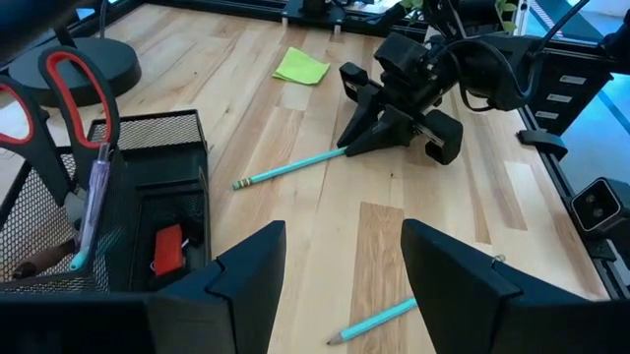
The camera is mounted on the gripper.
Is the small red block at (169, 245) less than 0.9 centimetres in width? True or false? false
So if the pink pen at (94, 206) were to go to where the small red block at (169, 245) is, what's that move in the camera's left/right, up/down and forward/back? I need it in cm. 1.4 centimetres right / 3.9 centimetres down / 7.2 centimetres forward
